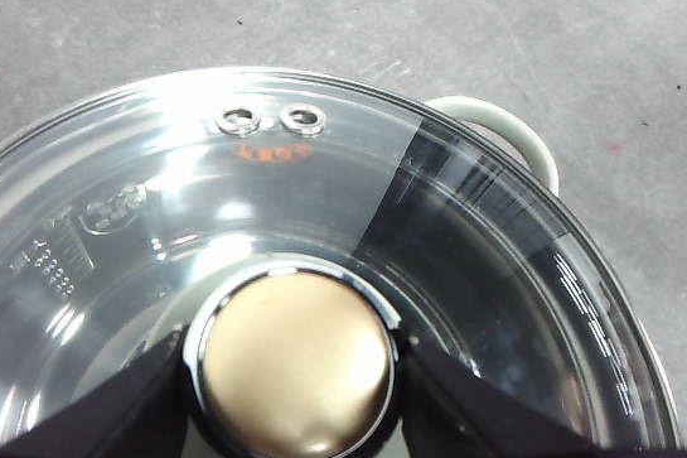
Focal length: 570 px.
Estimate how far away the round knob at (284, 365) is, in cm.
11.0
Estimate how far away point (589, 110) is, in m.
0.414
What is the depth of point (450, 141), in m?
0.210
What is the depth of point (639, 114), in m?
0.417
